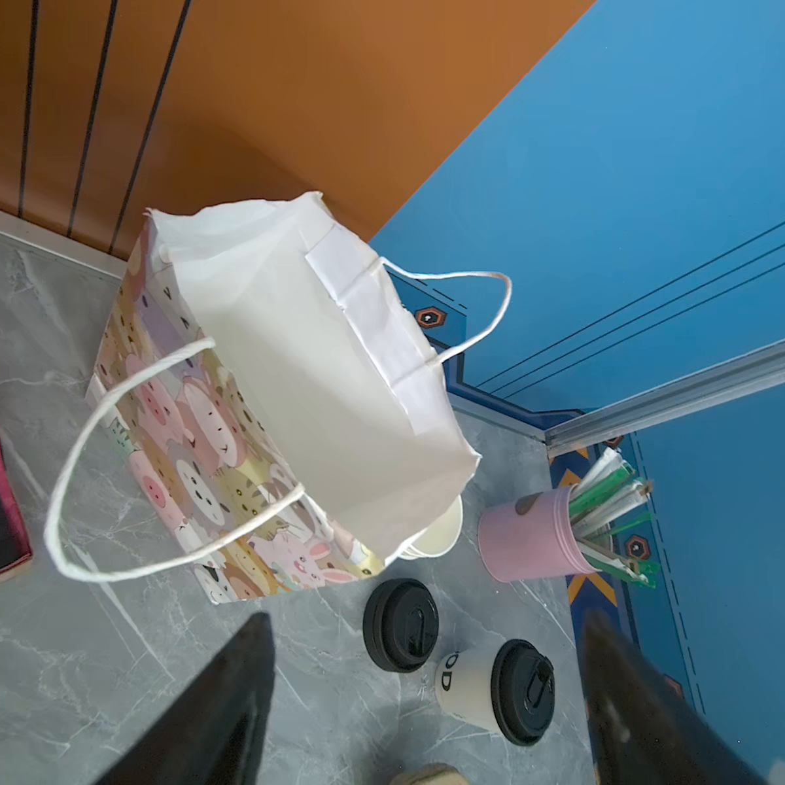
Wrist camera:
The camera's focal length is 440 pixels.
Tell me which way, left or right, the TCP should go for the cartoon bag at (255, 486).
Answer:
left
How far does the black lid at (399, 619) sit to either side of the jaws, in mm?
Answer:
34 millimeters left
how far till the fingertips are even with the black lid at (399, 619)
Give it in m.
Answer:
0.258 meters
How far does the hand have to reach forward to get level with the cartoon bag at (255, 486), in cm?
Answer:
14.1 centimeters
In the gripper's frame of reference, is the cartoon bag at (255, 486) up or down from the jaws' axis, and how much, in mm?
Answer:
76 millimeters down
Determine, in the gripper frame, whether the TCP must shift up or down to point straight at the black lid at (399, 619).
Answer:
down
